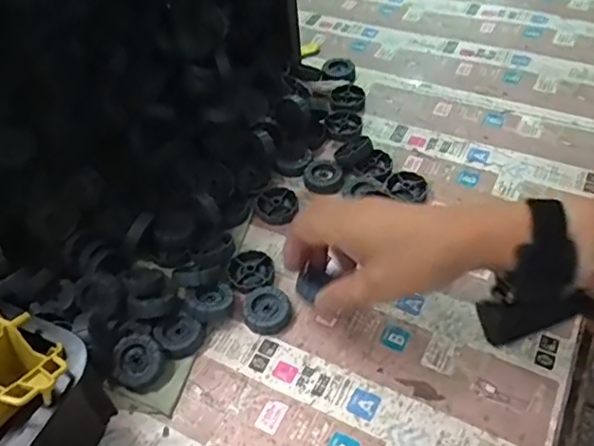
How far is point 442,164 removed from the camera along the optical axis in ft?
1.806

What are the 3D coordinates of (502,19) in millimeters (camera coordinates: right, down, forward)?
(248, -246, 681)

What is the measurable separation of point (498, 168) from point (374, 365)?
0.235 m

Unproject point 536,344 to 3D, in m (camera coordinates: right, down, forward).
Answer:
(0.180, 0.091, 0.422)

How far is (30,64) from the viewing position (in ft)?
1.593

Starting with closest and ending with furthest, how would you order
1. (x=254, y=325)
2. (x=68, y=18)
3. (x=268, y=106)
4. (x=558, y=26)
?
(x=254, y=325) → (x=68, y=18) → (x=268, y=106) → (x=558, y=26)

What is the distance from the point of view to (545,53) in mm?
622

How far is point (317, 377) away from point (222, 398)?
2.83 inches

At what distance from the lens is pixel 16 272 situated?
1.465 feet

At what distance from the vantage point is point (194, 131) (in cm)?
54.1

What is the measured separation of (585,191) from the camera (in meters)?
0.508

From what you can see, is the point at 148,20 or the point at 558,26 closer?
the point at 148,20

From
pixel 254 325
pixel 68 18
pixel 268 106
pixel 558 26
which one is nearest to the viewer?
pixel 254 325

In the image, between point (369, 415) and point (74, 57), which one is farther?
point (74, 57)

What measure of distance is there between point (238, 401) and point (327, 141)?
0.287 meters

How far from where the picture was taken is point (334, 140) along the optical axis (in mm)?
581

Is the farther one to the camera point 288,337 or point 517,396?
point 288,337

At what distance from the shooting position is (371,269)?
1.233ft

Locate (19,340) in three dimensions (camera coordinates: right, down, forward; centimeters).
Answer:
(-15.9, 6.7, 32.2)

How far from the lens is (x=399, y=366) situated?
42.3cm

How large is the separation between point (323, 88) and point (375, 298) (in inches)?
12.74

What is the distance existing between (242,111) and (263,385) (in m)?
0.272

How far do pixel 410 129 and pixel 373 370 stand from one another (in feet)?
0.877
